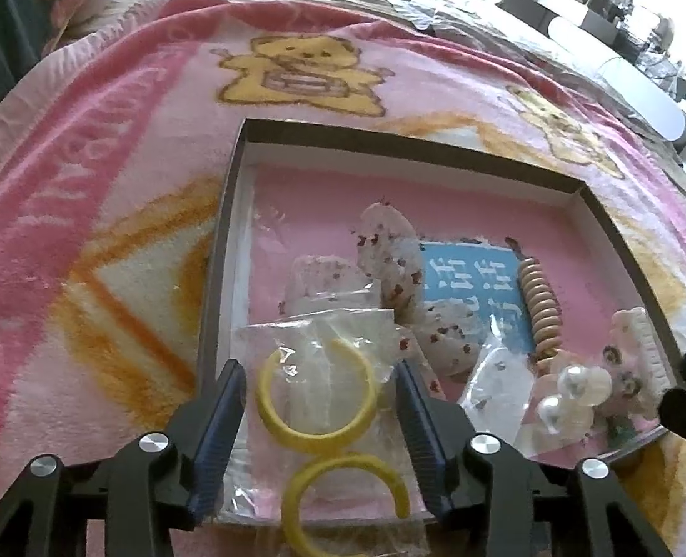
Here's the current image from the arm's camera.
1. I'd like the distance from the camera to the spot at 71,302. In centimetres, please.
16.7 centimetres or so.
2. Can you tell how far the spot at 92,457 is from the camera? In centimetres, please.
Close to 12.5 centimetres.
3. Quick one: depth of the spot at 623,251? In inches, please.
Roughly 10.2 inches.
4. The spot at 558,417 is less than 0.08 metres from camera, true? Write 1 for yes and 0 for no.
0
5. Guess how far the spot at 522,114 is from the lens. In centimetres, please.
45.0 centimetres from the camera.
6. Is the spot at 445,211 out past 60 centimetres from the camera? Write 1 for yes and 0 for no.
0
